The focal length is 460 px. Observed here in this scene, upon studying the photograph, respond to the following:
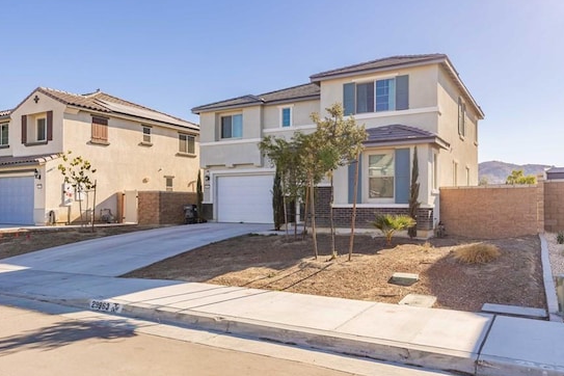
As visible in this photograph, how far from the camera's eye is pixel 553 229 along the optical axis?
49.5 ft

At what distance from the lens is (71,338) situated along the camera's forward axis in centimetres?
676

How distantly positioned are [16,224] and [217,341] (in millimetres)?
21366

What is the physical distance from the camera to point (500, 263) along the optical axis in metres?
9.78

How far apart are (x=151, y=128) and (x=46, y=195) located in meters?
7.39

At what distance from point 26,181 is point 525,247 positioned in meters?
23.0

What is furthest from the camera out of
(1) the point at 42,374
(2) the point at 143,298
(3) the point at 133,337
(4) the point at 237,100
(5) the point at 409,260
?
(4) the point at 237,100

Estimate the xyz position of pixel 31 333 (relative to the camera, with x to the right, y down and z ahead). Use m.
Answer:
(-3.75, 2.19, 7.01)

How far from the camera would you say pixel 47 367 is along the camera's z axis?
18.1 feet

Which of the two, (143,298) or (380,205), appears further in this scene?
(380,205)

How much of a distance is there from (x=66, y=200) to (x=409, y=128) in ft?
56.9

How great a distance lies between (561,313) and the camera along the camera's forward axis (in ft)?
23.0

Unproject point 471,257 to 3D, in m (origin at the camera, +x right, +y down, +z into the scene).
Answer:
(4.13, 1.51, 9.95)

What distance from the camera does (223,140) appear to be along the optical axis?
22827mm

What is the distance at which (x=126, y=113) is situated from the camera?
2599 cm

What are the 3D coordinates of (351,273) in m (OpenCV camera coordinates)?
(1.53, 1.87, 10.05)

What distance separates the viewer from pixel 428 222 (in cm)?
1489

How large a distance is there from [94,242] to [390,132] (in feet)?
37.9

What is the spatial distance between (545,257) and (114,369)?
9.53 metres

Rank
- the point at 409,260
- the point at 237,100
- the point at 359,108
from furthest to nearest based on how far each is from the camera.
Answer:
the point at 237,100, the point at 359,108, the point at 409,260

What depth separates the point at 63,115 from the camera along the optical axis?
76.1 feet

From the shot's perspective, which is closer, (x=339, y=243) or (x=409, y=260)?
(x=409, y=260)

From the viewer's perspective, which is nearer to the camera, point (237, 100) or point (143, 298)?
point (143, 298)
